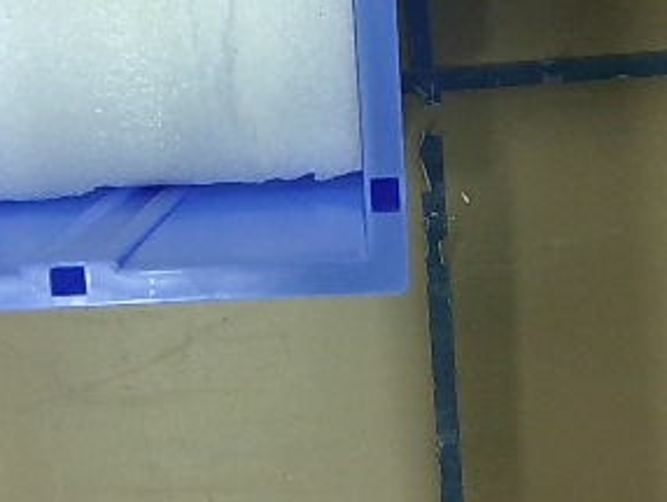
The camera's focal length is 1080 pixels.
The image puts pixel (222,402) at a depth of 48 cm.
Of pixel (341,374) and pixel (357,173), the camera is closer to pixel (357,173).
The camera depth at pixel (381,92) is 32 cm.
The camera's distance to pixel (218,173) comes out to 42 cm.
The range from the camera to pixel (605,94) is 44 cm.
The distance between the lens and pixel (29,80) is 41 cm.
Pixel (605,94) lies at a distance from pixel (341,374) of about 16 cm.
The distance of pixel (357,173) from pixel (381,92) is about 7 cm.
